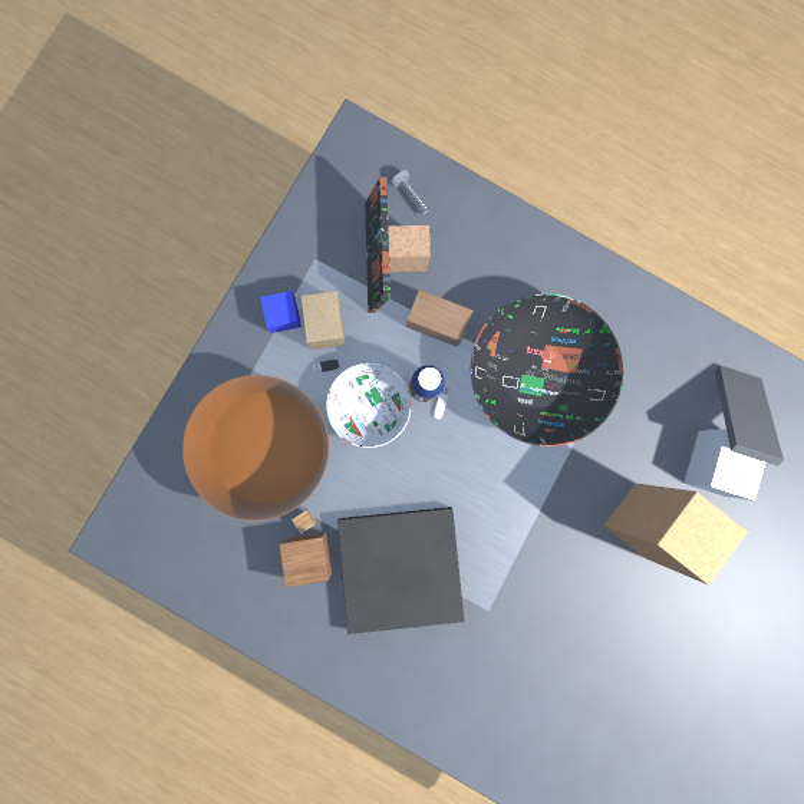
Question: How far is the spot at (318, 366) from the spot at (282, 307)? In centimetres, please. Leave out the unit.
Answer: 10.2

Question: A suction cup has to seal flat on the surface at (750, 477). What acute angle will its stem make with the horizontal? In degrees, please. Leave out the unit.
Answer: 90

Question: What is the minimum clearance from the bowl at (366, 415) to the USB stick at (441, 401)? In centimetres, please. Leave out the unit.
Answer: 4.8

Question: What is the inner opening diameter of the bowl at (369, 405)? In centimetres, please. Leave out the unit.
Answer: 11.8

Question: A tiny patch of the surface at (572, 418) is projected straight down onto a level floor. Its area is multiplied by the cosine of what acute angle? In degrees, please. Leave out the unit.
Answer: 46

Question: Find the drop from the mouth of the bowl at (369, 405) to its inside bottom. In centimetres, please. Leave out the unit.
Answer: 4.5

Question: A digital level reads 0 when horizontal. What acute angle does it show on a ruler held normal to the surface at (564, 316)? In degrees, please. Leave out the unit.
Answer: 37

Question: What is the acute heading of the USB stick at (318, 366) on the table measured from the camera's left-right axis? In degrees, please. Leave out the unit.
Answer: 11

